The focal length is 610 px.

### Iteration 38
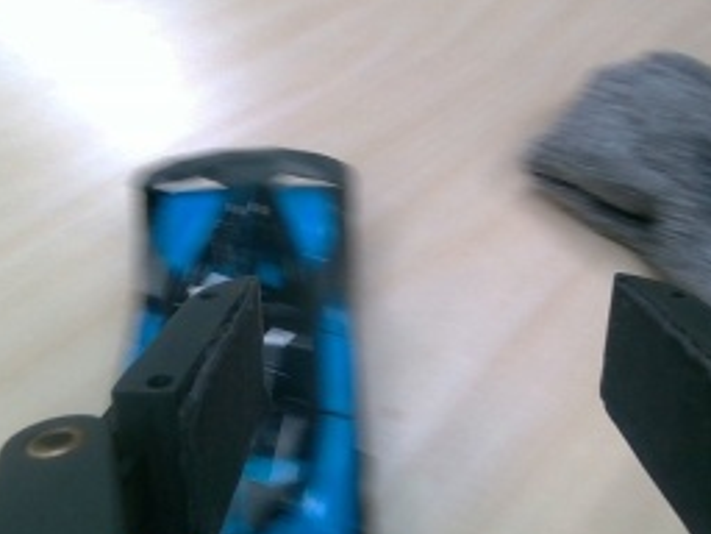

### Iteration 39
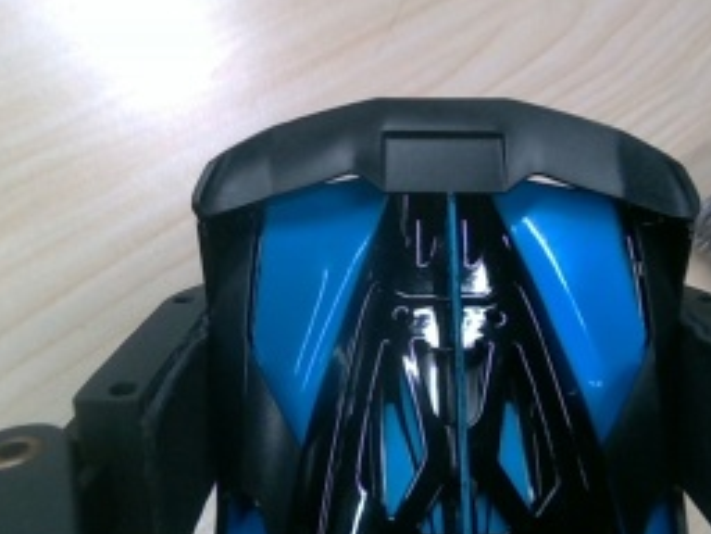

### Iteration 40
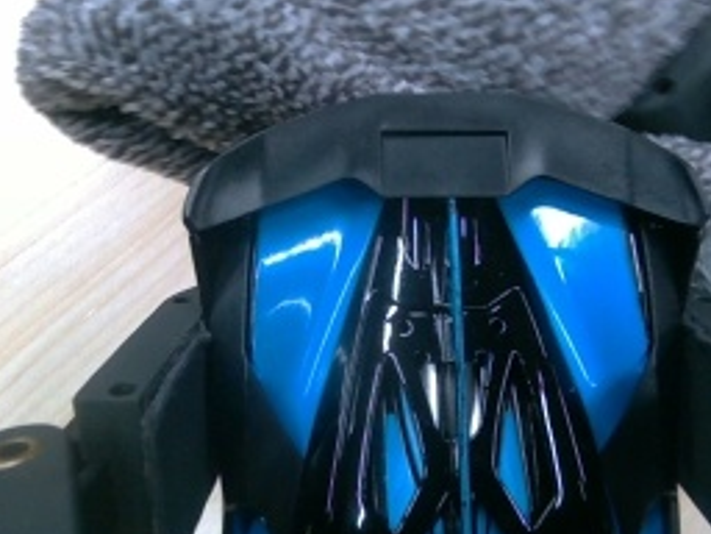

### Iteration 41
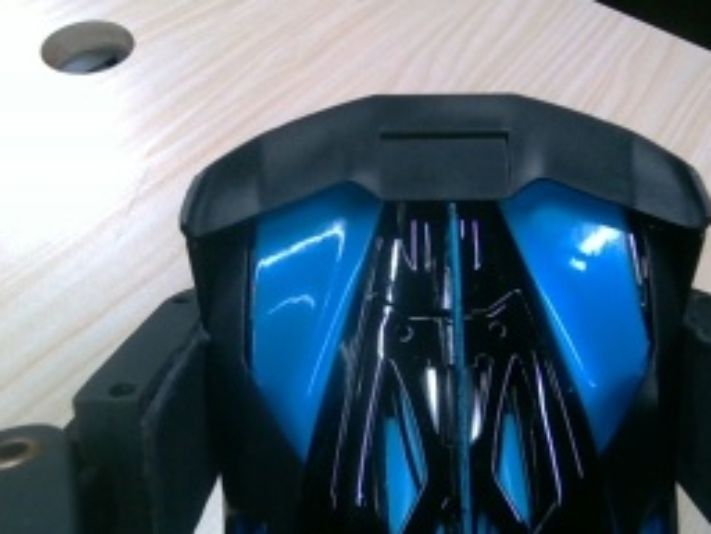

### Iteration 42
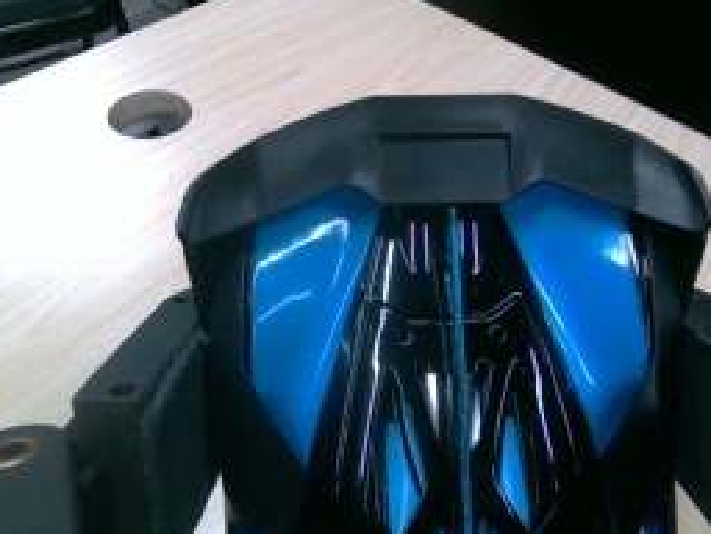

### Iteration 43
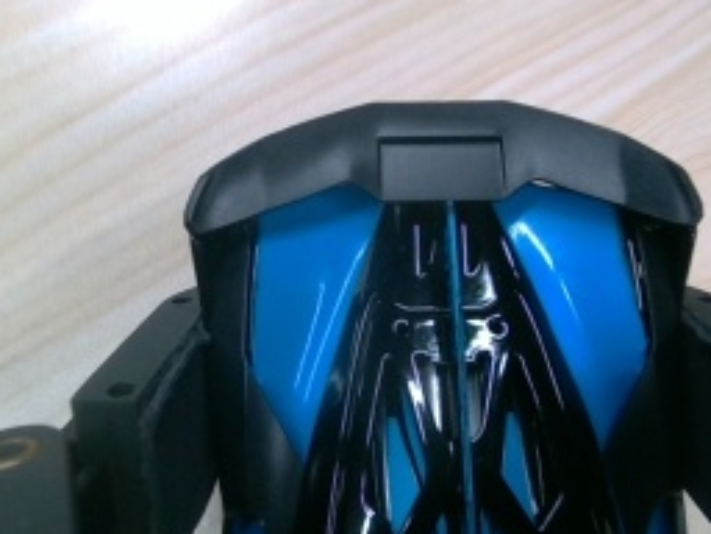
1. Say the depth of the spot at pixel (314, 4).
169 mm
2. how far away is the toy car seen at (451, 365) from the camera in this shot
75 mm
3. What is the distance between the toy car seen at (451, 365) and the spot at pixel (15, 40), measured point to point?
144 mm
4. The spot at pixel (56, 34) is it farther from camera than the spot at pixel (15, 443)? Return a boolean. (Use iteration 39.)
true
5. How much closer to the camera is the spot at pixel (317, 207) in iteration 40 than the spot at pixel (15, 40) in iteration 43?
77 mm
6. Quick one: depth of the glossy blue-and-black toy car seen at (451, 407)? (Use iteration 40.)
76 mm
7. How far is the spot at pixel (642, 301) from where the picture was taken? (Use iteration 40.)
76 mm
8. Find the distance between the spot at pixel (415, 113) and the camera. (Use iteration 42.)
79 mm
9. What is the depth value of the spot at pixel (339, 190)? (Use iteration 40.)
78 mm
